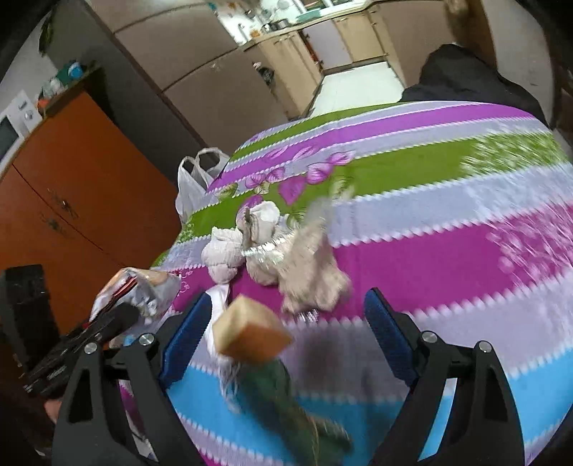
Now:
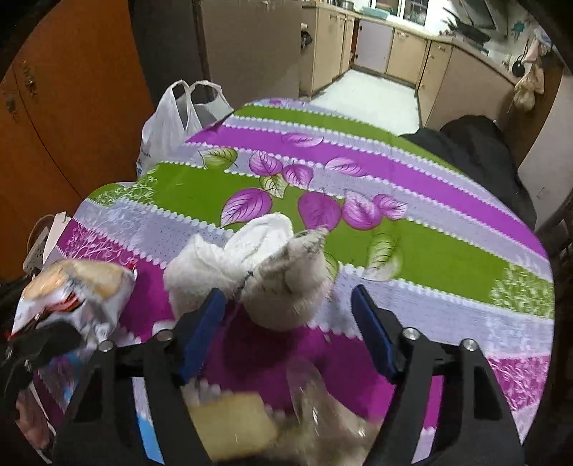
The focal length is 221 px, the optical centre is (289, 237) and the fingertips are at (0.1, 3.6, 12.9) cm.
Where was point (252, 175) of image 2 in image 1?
[248, 190]
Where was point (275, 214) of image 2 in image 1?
[263, 202]
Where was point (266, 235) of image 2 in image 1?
[261, 216]
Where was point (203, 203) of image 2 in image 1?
[224, 220]
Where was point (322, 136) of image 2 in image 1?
[287, 143]
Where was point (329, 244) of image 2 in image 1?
[300, 200]
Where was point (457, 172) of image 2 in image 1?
[401, 104]
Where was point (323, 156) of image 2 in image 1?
[290, 155]
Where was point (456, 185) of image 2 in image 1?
[402, 113]
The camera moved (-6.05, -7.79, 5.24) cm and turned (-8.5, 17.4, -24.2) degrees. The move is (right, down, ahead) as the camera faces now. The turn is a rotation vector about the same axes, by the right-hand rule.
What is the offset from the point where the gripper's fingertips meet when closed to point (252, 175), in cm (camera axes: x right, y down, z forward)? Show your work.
In image 1: (248, 190)
Lens distortion: small
With the camera's turn undone = (248, 190) rotated by (8.5, -17.4, 24.2) degrees = (205, 118)
Disparity in y = 118 - 175 = -57 px
Pixels from centre = 118 - 237 = -119 px
Depth = (focal length · move down - pixels from centre · move ahead) / disparity = (221 · (-7.79) - (-119) · 5.24) / (-57) = (-1721.59 - (-623.56)) / (-57) = -1098.03 / (-57) = 19.3 cm
Right of the camera ≈ -3.3 cm
Down from the camera ≈ -5.6 cm
Offset = (right, down, depth) - fingertips = (-3.3, -5.6, 19.3) - (0.1, 3.6, 12.9) = (-3.4, -9.2, 6.4) cm
Would the fingertips close on that exact spot? no
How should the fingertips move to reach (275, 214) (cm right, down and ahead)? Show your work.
In image 1: (263, 202)
Lens distortion: small
With the camera's turn undone = (263, 202) rotated by (8.5, -17.4, 24.2) degrees = (216, 140)
Disparity in y = 140 - 214 = -74 px
Pixels from centre = 140 - 237 = -97 px
Depth = (focal length · move down - pixels from centre · move ahead) / disparity = (221 · (-7.79) - (-97) · 5.24) / (-74) = (-1721.59 - (-508.28)) / (-74) = -1213.31 / (-74) = 16.4 cm
Right of the camera = (x - centre x) · depth / focal length = (275 - 289) · 16.4 / 221 = -1.0 cm
Down from the camera = (y - centre y) · depth / focal length = (214 - 237) · 16.4 / 221 = -1.7 cm
Offset = (right, down, depth) - fingertips = (-1.0, -1.7, 16.4) - (0.1, 3.6, 12.9) = (-1.1, -5.3, 3.5) cm
Would the fingertips close on that exact spot? no
